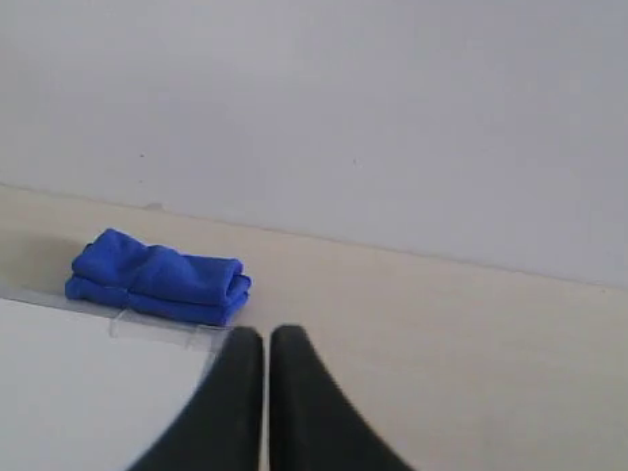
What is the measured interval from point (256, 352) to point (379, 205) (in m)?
0.59

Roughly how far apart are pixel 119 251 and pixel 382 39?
0.31 meters

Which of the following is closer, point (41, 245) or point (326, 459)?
point (326, 459)

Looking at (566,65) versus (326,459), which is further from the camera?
(566,65)

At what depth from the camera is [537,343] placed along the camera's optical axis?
0.63 meters

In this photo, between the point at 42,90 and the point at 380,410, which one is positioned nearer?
the point at 380,410

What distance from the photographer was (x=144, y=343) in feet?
1.85

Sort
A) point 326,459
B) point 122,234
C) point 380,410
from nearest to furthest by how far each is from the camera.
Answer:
point 326,459
point 380,410
point 122,234

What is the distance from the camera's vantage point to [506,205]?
0.67 metres

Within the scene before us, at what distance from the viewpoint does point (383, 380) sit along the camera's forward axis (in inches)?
22.31

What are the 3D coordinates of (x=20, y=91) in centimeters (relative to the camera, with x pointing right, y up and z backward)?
(-29.8, 14.7, -66.0)

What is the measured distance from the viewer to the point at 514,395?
572mm

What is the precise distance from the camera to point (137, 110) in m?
0.66

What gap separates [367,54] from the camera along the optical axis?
59.4 centimetres

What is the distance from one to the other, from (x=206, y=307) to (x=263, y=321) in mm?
58

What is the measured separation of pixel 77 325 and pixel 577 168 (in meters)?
0.47

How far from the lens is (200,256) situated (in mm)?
632

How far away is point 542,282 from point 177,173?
393 millimetres

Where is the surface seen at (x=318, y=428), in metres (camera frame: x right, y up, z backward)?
(0.000, -0.024, -0.084)

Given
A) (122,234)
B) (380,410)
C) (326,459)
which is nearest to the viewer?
(326,459)

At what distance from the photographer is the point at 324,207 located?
698 millimetres

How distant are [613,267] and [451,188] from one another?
0.18 meters

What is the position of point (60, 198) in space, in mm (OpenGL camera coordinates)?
(-281, 41, -725)
